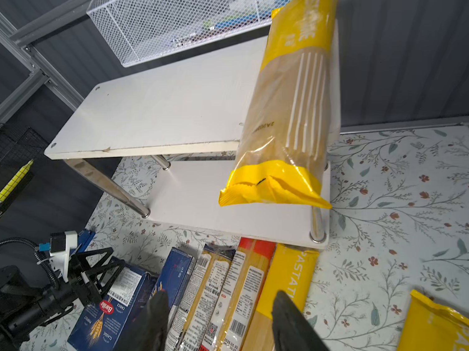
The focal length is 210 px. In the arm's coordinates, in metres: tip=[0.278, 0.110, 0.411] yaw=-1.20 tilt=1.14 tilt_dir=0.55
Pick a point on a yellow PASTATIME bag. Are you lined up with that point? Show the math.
Yellow PASTATIME bag: at (442, 339)
Spot straight below the gripper: (295, 337)
Gap right in the picture ≈ 0.215 m
Gap up in the picture ≈ -0.006 m
Picture right, in the arm's axes = (cos(yaw), sin(yaw)) = (cos(-1.20), sin(-1.20)) = (0.362, -0.932)
Picture up, in the arm's axes = (-sin(yaw), cos(yaw)) = (0.932, 0.362)
Move = gap right * picture right + gap up * picture up = 0.215 * (0.362, -0.932) + (-0.006) * (0.932, 0.362) = (0.072, -0.203) m
New position = tip + move = (0.278, 0.110) + (0.072, -0.203) = (0.350, -0.093) m
Length of the move = sqrt(0.072^2 + (-0.203)^2) = 0.215 m
Lined up (within 0.02 m)? 0.215 >= 0.02, so no
